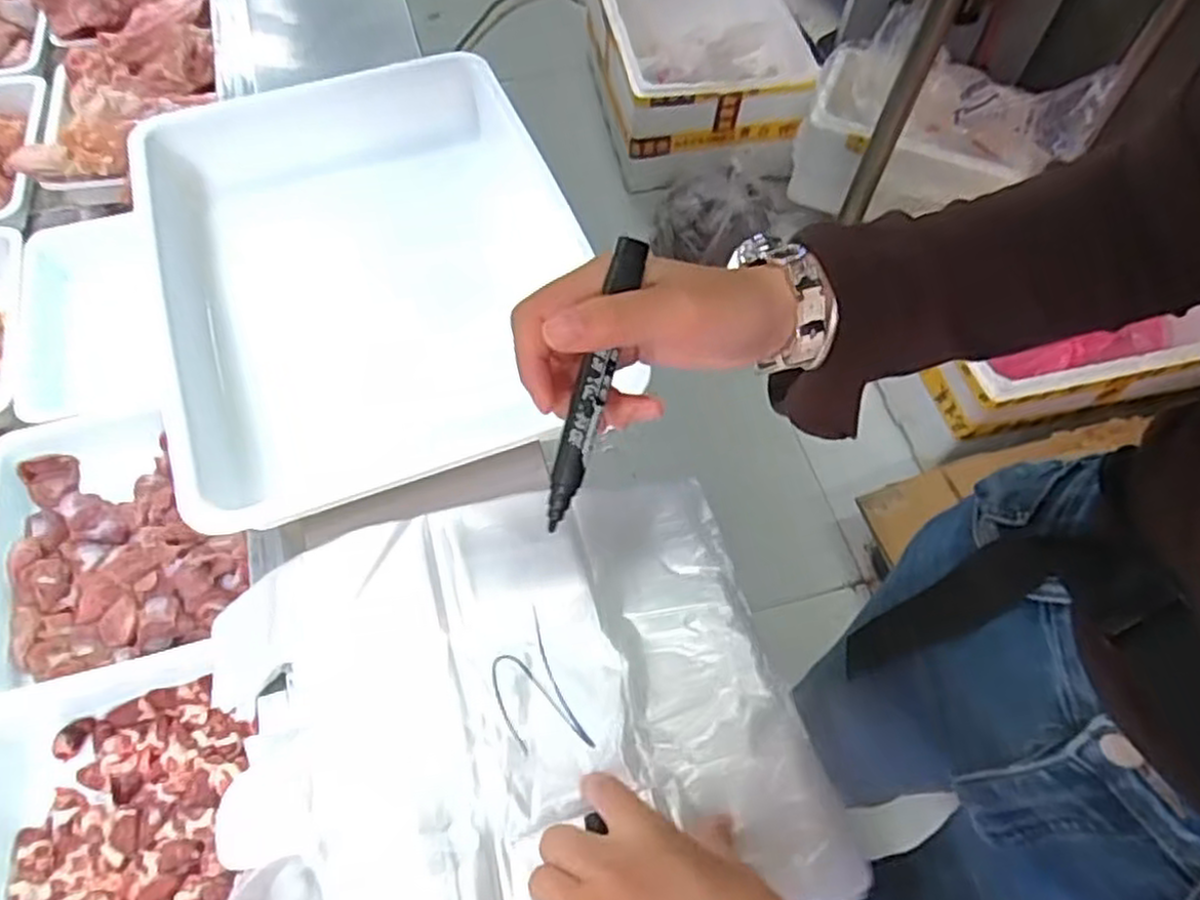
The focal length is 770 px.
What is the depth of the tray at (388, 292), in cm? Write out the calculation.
Edges: (161, 342), (590, 251)
True span parallel to the image plane: about 33.0 cm
Span in pixels = sqrt((590 - 161)^2 + (342 - 251)^2) = 439 px
Distance = focal length * true span / span in pixels = 770 * 33.0 / 439 = 57.9 cm
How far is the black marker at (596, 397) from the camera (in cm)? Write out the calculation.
Edges: (635, 237), (553, 531)
True span parallel to the image plane: about 12.0 cm
Span in pixels = sqrt((635 - 553)^2 + (531 - 237)^2) = 305 px
Distance = focal length * true span / span in pixels = 770 * 12.0 / 305 = 30.3 cm
